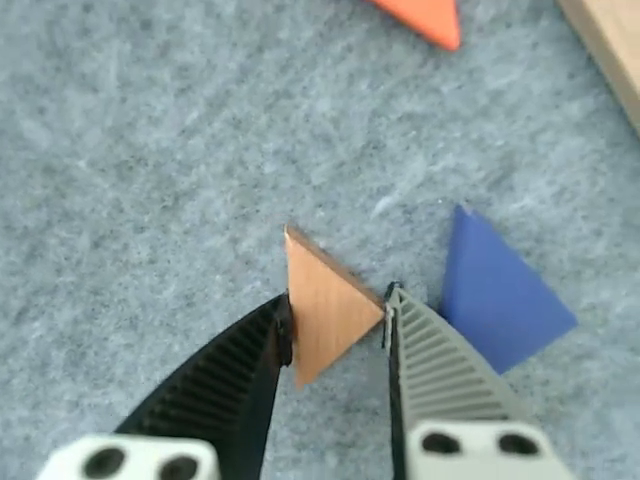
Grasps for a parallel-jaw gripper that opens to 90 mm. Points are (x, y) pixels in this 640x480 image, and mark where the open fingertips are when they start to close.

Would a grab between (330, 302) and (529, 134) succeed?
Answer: No

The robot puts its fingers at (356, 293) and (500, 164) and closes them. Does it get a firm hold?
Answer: No

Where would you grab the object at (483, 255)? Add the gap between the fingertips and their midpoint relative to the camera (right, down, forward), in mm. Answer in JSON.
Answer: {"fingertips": [[417, 339], [559, 223]], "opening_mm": 47, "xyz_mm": [42, 12, 118]}

